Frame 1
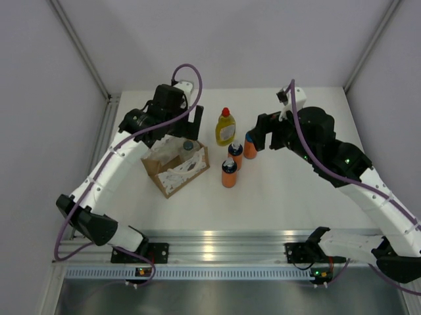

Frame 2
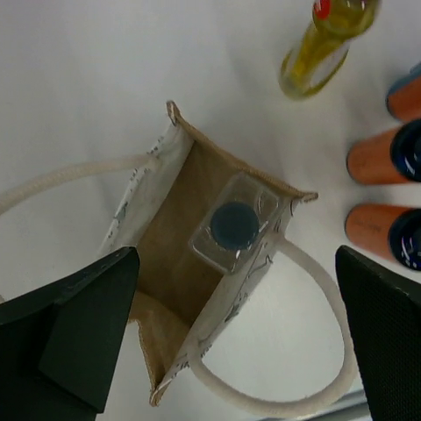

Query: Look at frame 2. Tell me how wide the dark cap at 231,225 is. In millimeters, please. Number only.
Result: 34
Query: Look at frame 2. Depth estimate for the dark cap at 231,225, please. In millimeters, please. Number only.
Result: 243
